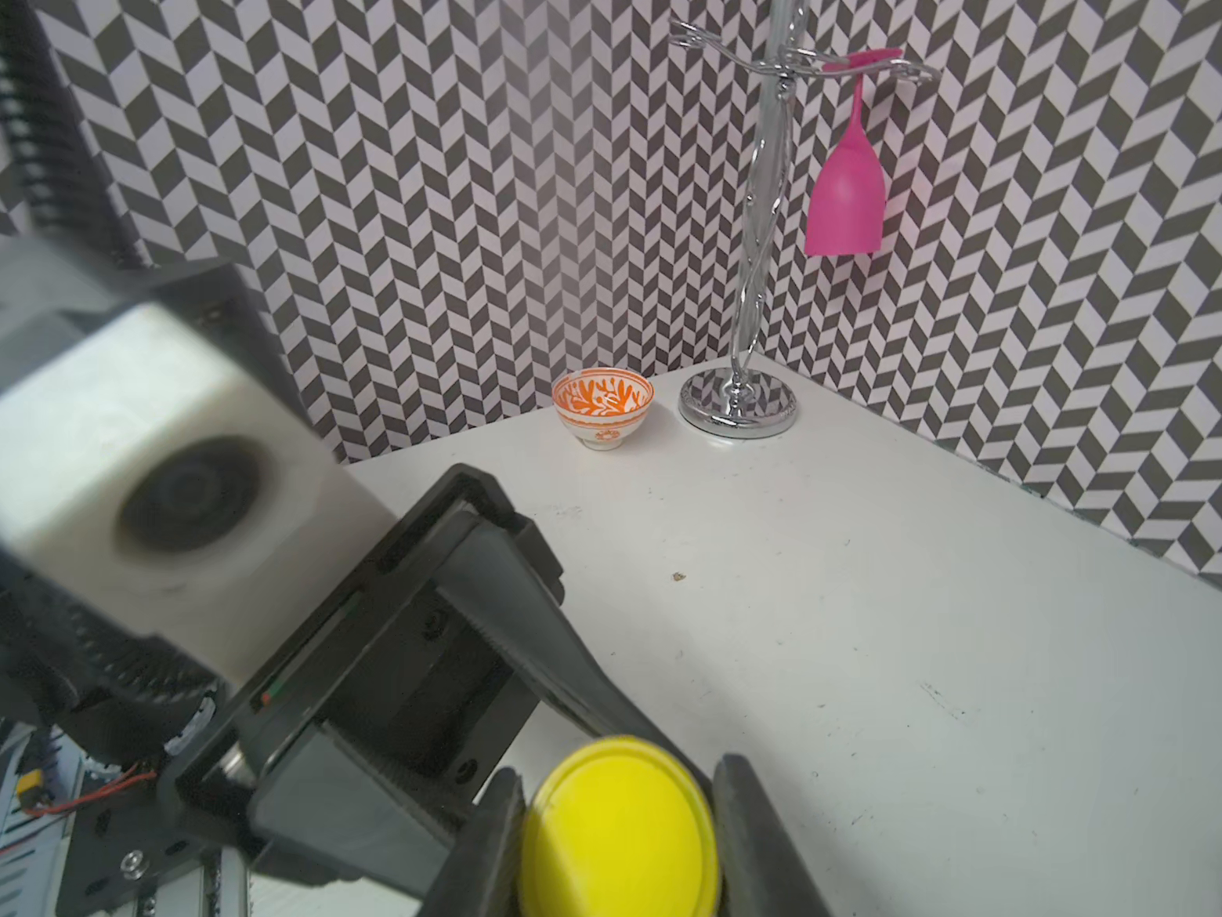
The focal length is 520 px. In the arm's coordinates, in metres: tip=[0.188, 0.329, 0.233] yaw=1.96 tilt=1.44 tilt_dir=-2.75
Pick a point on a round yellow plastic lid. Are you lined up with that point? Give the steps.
Round yellow plastic lid: pixel (615, 839)
Spot straight below the gripper: (596, 790)
Gap right in the image ≈ 0.003 m
Gap up in the image ≈ -0.010 m
Image right, in the arm's axes = (cos(yaw), sin(yaw)) = (cos(1.96), sin(1.96)) = (-0.379, 0.925)
Image up, in the arm's axes = (-sin(yaw), cos(yaw)) = (-0.925, -0.379)
Move = gap right × image right + gap up × image up = 0.003 × (-0.379, 0.925) + (-0.010) × (-0.925, -0.379) = (0.008, 0.007) m
Target = tip + move = (0.188, 0.329) + (0.008, 0.007) = (0.196, 0.336) m
Distance to move = √(0.008² + 0.007²) = 0.011 m
Lined up (within 0.02 m)? 0.011 < 0.02, so yes
